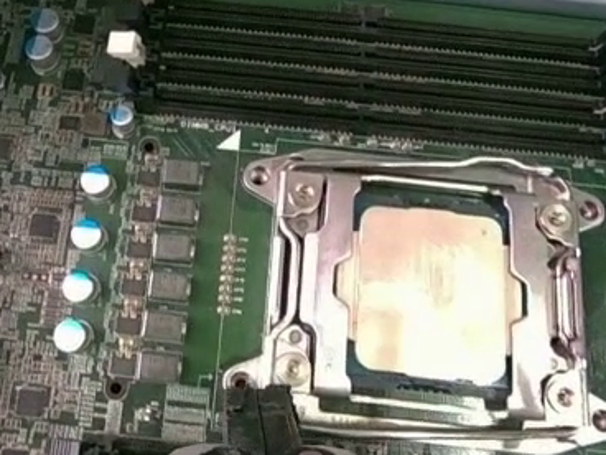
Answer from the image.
Input: Quick one: depth of the cpu? In cm, please.
Output: 17.0
Input: Would you mind estimating how wide the cpu is? In cm, please.
Output: 4.4
